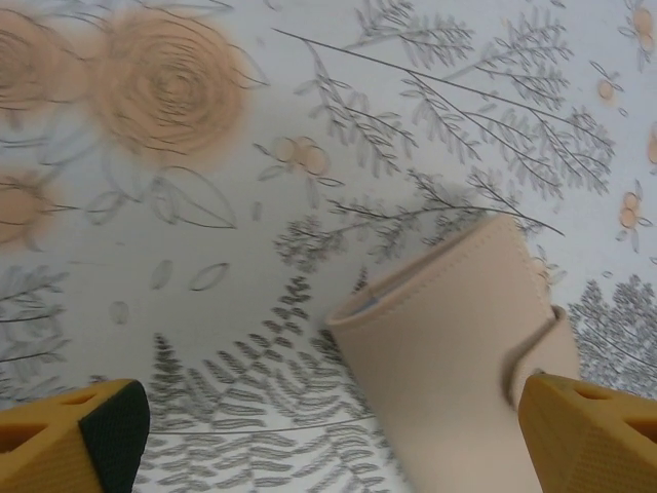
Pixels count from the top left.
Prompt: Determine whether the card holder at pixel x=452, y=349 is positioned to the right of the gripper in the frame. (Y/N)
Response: Y

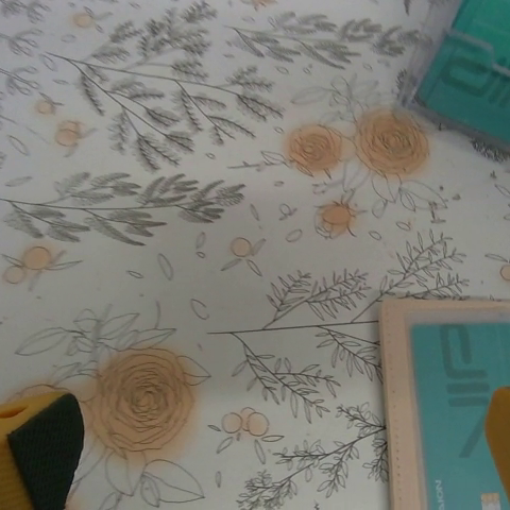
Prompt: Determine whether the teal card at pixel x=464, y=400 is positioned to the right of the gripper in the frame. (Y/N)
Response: Y

